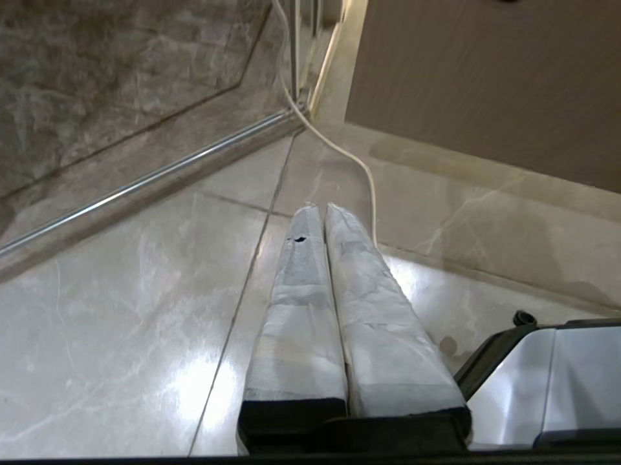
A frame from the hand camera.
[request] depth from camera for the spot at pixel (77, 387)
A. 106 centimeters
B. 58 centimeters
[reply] B. 58 centimeters
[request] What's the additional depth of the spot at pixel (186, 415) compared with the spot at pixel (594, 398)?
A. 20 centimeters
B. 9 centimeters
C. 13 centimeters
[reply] A. 20 centimeters
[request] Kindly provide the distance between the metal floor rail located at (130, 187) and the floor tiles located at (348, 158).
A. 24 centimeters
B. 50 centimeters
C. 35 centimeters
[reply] C. 35 centimeters
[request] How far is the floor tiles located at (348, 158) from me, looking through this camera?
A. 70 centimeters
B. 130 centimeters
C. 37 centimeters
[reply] A. 70 centimeters
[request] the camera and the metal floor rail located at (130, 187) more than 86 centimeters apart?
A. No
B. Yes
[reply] A. No
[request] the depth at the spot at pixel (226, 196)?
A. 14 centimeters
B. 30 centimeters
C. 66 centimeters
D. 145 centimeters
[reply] C. 66 centimeters
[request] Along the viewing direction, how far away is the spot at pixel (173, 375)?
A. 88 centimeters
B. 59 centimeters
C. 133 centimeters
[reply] B. 59 centimeters
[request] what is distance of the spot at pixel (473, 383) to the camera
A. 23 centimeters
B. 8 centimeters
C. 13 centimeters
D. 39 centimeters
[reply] D. 39 centimeters
